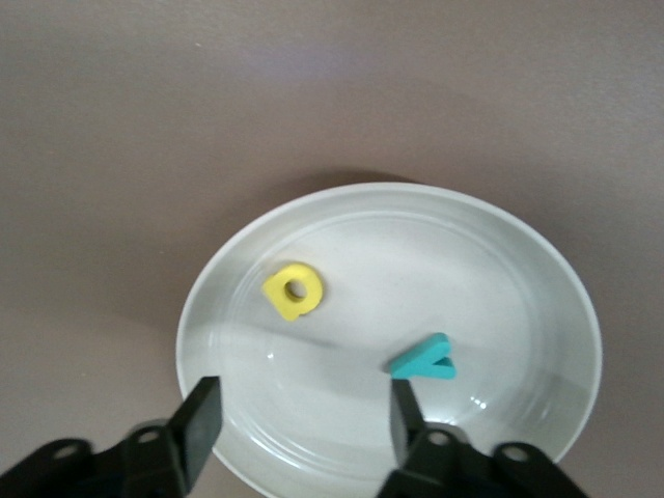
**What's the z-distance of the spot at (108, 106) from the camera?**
17.7 centimeters

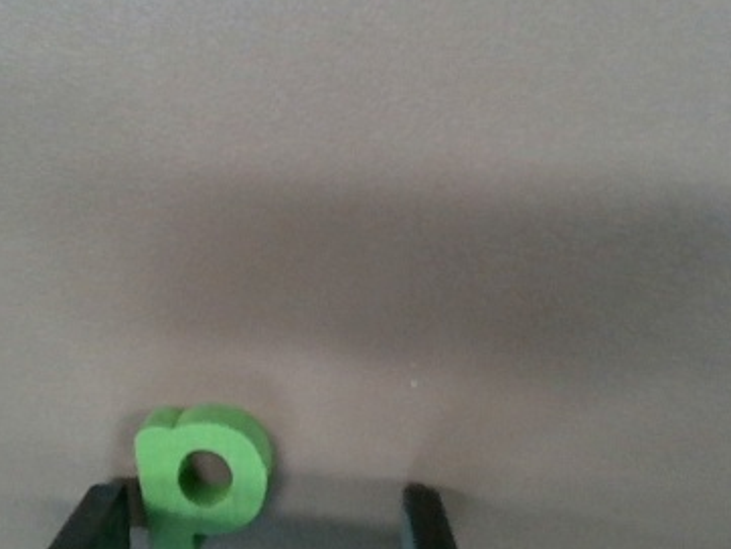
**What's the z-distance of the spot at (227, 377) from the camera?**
15.0 centimeters

